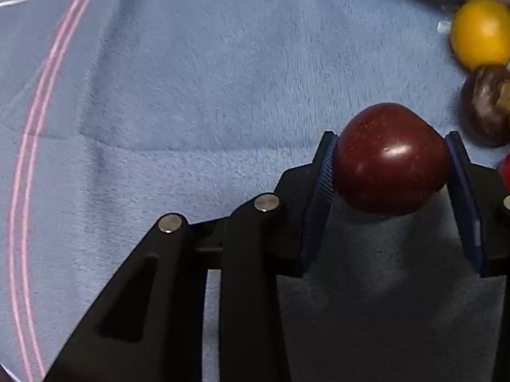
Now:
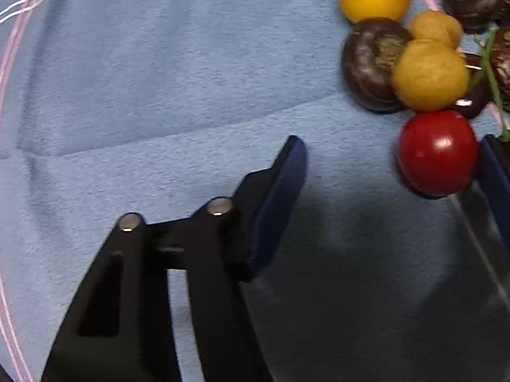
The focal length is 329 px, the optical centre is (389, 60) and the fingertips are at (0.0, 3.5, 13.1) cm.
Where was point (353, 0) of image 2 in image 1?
[471, 44]
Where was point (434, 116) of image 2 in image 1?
out of view
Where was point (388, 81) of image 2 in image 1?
[506, 120]
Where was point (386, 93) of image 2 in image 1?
[502, 130]
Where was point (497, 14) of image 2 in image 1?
out of view
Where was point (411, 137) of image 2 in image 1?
out of view
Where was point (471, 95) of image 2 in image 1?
out of view
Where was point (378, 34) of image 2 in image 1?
[499, 79]
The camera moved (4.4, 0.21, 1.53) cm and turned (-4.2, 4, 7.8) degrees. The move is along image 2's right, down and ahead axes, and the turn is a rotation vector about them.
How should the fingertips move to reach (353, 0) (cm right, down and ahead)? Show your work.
In image 1: (471, 44)
Lens distortion: small
Corrected for the turn = (471, 44) rotated by (4.2, -4, -7.8) degrees = (443, 11)
Shift in x = 443 − 353 = 90 px
Pixels from centre = 443 − 389 = 54 px
Depth = (focal length × move right − pixels from centre × move ahead) ÷ shift = (329 × 4.4 − 54 × 1.53) ÷ 90 = (1447.6 − 82.62) ÷ 90 = 1364.98 ÷ 90 = 15.2 cm
Right of the camera = (x − centre x) × depth ÷ focal length = (353 − 389) × 15.2 ÷ 329 = -1.7 cm
Down from the camera = (y − centre y) × depth ÷ focal length = (0 − 60) × 15.2 ÷ 329 = -2.8 cm
From the fingertips = (right, down, depth) − fingertips = (-1.7, -2.8, 15.2) − (0.0, 3.5, 13.1) = (-1.7, -6.3, 2.1) cm
Is that point where the fingertips would close? no
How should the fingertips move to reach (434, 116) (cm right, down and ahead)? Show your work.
In image 1: out of view, so can't triangulate
Estimated depth ≈ 11.5 cm
Right of the camera = (x − centre x) × depth ÷ focal length = (434 − 389) × 11.5 ÷ 329 = 1.6 cm
Down from the camera = (y − centre y) × depth ÷ focal length = (116 − 60) × 11.5 ÷ 329 = 2.0 cm
From the fingertips = (right, down, depth) − fingertips = (1.6, 2.0, 11.5) − (0.0, 3.5, 13.1) = (1.6, -1.5, -1.6) cm
Is that point where the fingertips would close? no
